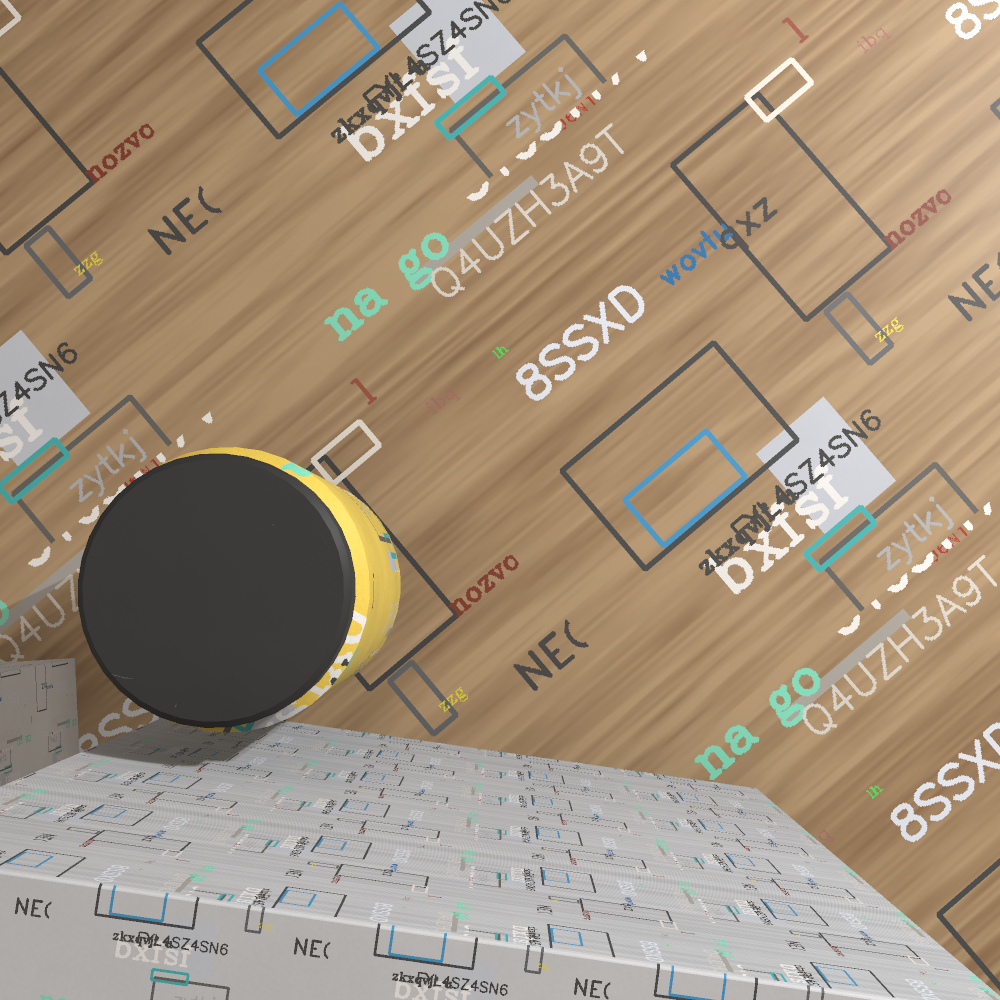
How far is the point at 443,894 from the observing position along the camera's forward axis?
29.1cm

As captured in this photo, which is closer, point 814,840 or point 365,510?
point 814,840

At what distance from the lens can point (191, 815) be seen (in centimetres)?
33.5

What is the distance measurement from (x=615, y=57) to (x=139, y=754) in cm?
32.9

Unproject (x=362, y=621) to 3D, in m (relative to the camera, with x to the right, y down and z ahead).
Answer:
(-0.041, 0.036, 0.408)

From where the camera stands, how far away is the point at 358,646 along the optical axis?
1.352 feet

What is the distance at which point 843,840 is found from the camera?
0.53 metres

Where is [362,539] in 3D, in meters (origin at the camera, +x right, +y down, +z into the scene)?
(-0.042, 0.012, 0.416)

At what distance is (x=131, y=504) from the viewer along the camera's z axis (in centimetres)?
39.1

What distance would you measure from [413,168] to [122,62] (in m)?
0.12

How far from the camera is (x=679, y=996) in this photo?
25.9 centimetres

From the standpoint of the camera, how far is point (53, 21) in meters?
0.55

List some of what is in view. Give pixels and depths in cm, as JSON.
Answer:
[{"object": "jar", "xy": [235, 589], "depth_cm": 39.0}]

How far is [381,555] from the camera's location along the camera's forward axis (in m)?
0.47

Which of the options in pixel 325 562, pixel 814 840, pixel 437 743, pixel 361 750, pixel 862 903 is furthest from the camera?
pixel 437 743

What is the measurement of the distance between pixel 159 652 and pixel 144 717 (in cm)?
16.0

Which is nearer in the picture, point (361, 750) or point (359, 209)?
point (361, 750)

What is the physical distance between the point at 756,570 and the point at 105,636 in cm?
26.2
